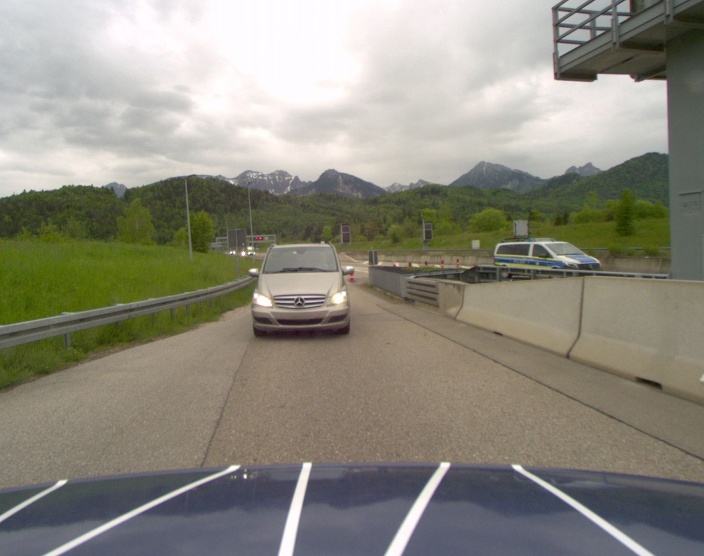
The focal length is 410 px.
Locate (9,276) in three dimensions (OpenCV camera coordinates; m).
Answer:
(-8.63, -0.03, 9.35)

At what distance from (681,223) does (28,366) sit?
1057 cm

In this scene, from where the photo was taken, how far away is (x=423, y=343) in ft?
25.7

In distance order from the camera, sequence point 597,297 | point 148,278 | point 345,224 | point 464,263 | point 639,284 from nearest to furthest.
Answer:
point 597,297
point 639,284
point 148,278
point 464,263
point 345,224

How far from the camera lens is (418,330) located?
915 centimetres

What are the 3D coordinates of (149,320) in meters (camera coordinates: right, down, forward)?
(-4.38, 0.91, 8.33)

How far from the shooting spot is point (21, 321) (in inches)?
306

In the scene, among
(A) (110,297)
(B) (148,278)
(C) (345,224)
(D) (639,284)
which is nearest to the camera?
(D) (639,284)

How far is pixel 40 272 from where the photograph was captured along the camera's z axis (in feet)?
35.9

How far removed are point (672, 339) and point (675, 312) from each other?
28 centimetres

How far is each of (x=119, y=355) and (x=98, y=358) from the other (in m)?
0.34

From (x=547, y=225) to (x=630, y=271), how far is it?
181 ft

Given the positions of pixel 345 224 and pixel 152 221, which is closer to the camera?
pixel 152 221

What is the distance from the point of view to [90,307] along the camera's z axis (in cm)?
970

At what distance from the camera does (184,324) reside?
989 cm

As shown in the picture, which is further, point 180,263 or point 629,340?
point 180,263

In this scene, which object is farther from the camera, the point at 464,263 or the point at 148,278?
the point at 464,263

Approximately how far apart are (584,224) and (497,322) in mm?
61588

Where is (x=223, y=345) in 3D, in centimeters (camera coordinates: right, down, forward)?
(-259, 131, 788)

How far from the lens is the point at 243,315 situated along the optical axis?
12191mm

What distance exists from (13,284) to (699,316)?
12798mm

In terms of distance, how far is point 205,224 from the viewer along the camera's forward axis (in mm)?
53496

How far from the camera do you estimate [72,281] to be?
1099cm
